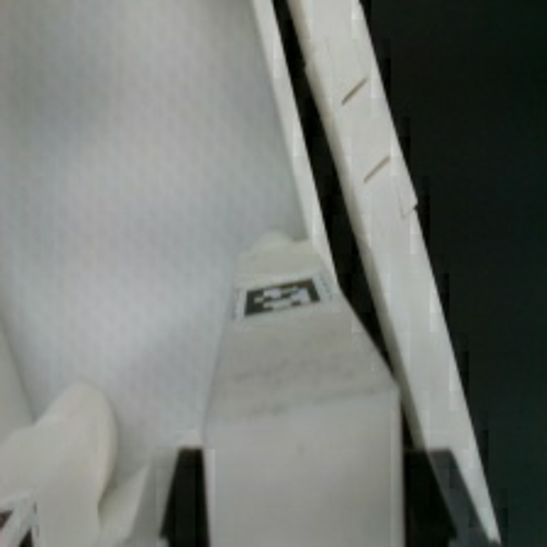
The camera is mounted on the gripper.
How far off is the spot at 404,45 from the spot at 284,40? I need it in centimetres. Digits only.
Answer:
5.6
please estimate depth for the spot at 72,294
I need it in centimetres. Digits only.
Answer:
18.4
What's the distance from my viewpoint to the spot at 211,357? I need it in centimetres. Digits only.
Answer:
19.0
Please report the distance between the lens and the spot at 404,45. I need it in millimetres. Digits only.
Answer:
180
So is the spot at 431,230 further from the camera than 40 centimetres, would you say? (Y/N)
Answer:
N
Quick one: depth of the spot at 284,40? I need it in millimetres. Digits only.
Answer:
176
